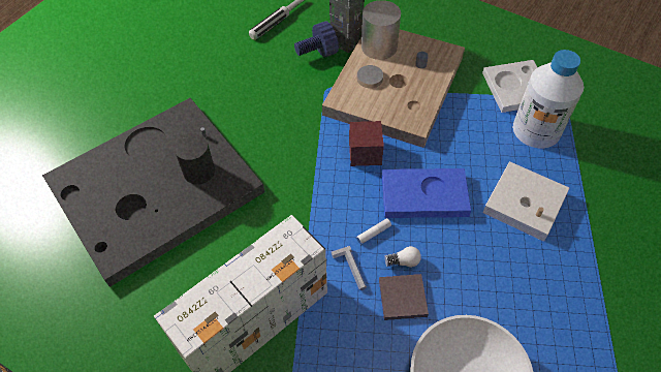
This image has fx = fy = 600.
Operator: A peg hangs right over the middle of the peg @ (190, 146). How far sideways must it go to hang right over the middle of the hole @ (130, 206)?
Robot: ~91 millimetres
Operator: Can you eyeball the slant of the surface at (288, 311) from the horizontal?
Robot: ~90°
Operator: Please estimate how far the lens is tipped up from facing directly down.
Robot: ~34°
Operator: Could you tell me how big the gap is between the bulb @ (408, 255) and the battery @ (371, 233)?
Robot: ~31 millimetres
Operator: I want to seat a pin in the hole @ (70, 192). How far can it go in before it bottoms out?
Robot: ~7 millimetres
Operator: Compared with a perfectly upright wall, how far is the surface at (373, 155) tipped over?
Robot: ~0°
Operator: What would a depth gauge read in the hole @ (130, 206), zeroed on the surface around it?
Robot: ~16 millimetres
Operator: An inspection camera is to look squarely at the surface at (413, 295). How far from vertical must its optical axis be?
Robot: ~0°
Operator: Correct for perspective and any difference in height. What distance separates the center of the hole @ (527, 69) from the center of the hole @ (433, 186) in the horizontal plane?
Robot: ~250 millimetres
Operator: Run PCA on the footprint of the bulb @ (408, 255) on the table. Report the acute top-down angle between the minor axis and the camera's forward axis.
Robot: ~11°
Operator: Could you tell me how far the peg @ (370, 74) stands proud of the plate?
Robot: ~8 millimetres
